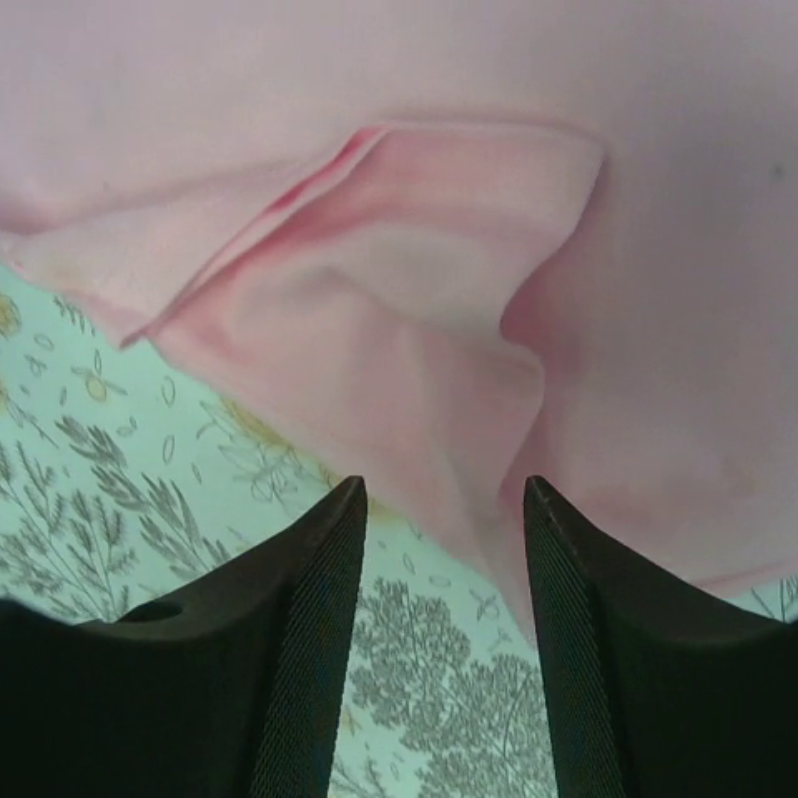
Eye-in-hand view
In a top-bottom mirrored copy of this photo, which side shows the floral cloth at <88, 481>, left or right?
Left.

If the hand sits mid-frame, which side of it, right or left, has more room to spare because of the floral cloth at <88, 481>?
Right.

